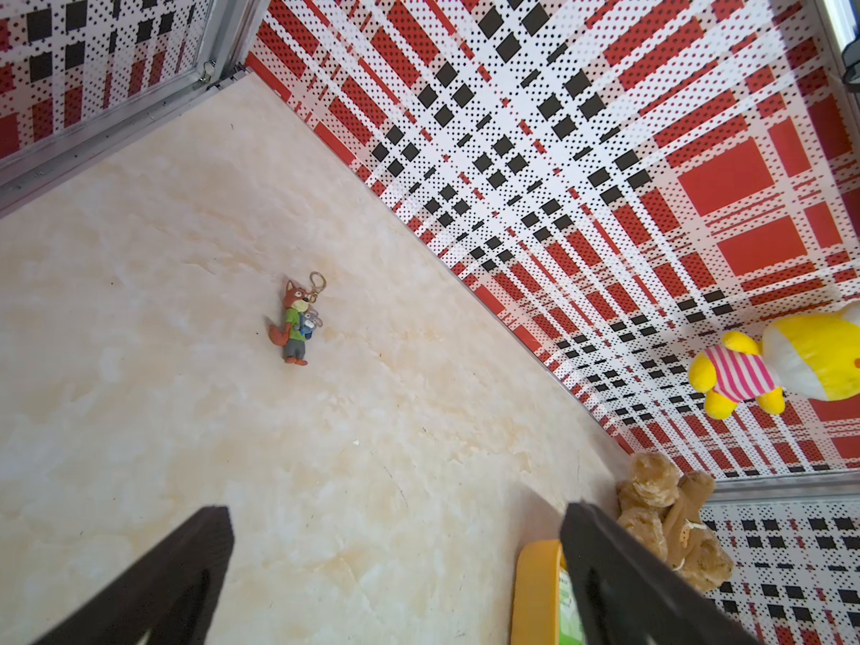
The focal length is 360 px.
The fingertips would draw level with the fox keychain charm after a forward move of 0.258 metres.
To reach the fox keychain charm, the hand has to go left.
